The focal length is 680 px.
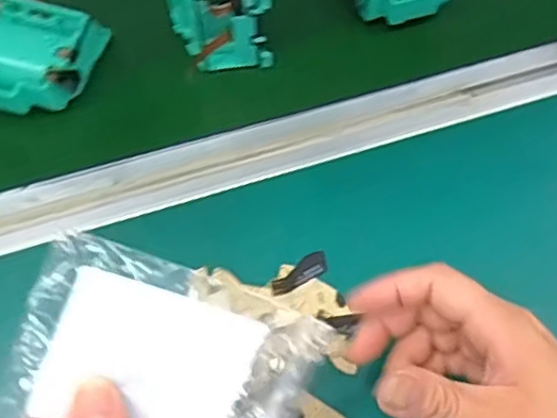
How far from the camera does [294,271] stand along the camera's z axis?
0.390m

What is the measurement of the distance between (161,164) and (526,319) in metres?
0.239

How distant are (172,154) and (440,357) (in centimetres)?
20.3

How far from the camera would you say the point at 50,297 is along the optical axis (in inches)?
10.41

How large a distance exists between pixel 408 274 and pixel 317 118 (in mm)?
158

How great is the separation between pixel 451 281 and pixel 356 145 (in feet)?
0.524

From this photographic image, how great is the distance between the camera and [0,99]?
41.1 cm

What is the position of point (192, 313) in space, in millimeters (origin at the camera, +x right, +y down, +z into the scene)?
(-35, 44, 294)

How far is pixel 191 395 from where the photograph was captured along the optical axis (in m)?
0.294

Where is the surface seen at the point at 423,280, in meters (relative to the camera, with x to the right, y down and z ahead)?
(0.066, 0.032, 0.300)

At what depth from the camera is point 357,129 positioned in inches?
17.00

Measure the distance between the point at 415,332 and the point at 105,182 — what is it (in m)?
0.205

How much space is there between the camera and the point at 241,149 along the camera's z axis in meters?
0.431

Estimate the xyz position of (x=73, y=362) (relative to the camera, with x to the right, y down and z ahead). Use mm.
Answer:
(-79, 60, 280)

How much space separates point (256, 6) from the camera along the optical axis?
39.7cm

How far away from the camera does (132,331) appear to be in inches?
11.35

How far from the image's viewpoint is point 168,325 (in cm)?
29.2
